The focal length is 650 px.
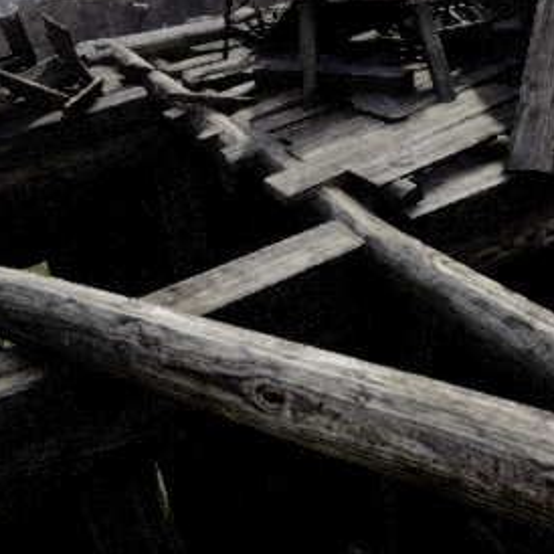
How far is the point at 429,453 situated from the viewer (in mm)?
2864

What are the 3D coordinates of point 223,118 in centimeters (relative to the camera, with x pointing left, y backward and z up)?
(56, -652, 165)

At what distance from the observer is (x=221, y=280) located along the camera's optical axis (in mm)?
4444

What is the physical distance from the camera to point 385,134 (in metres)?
5.62

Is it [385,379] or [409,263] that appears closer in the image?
[385,379]

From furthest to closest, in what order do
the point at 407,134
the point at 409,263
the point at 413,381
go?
the point at 407,134
the point at 409,263
the point at 413,381

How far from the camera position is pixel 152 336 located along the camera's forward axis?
3.50m

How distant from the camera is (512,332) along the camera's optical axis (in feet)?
12.2

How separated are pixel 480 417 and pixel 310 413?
2.32ft

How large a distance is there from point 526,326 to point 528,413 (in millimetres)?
929

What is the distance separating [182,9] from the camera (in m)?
21.8

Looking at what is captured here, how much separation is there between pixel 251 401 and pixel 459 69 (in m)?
4.57

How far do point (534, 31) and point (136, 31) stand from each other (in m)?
16.2

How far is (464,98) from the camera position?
19.5 ft

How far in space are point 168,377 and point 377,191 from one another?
2437 mm

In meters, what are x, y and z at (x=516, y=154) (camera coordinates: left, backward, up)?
(-1.79, -5.02, 0.95)

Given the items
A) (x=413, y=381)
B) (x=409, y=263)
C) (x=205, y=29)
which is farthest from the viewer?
(x=205, y=29)

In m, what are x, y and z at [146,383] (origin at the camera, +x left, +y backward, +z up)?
(0.70, -3.53, -0.54)

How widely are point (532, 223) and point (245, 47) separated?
5452 millimetres

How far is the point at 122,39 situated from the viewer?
953 centimetres

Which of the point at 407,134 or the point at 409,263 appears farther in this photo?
the point at 407,134

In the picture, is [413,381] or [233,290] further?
[233,290]

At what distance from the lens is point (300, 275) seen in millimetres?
4458
